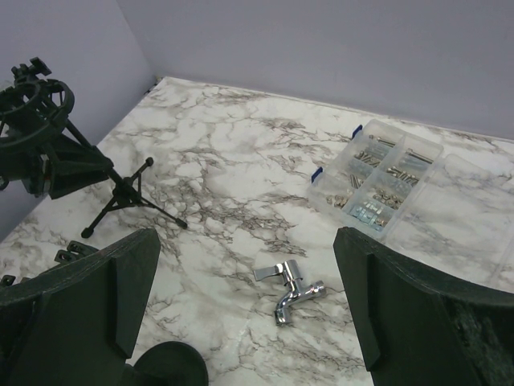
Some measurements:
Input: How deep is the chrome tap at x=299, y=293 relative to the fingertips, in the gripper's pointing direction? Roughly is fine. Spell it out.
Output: Ninety-three millimetres
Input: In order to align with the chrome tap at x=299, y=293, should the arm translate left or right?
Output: Right
